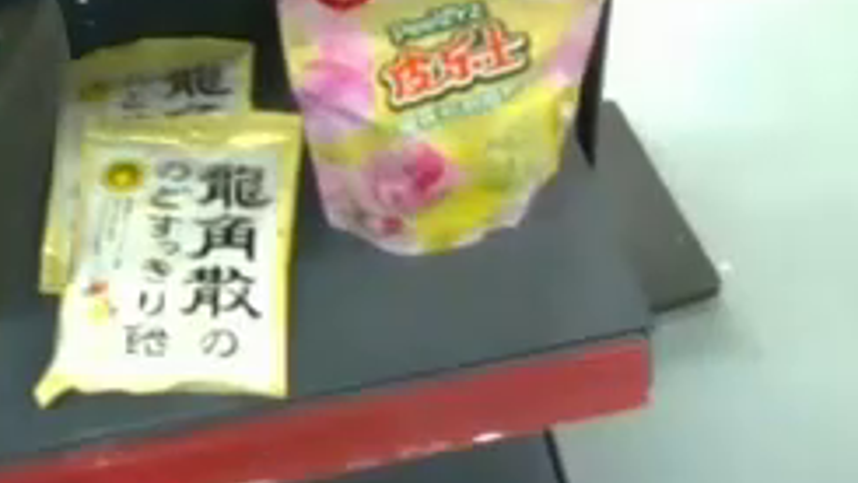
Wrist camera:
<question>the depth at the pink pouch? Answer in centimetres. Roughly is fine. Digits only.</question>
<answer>60</answer>
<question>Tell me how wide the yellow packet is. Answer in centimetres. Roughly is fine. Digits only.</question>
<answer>12</answer>
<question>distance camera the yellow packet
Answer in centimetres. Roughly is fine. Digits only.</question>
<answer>65</answer>
